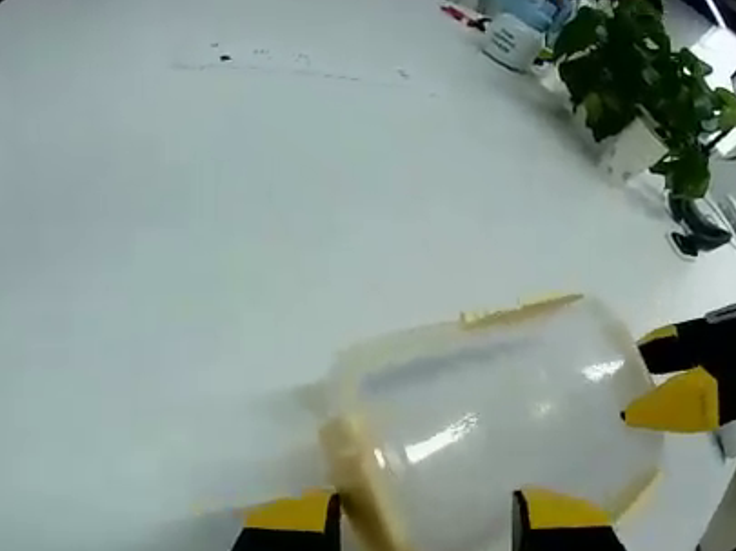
How far off is the plant at (x=642, y=84) from point (x=348, y=42)? [m] -> 0.413 meters
Between the white table at (x=142, y=184) and the plant at (x=642, y=84), how much farther out is the latter? [m] -> 0.186 meters
closer one? point (x=348, y=42) / point (x=228, y=262) -> point (x=228, y=262)
Estimate depth: point (x=584, y=77). [m] -> 0.513 meters
How far is the white table at (x=142, y=184) from point (x=228, y=262)? [m] -> 0.087 meters
Point (x=155, y=177) and point (x=451, y=268): distance? [m] -> 0.215 meters
How far away from the viewer does point (x=308, y=264) sit? [m] -> 0.227 meters
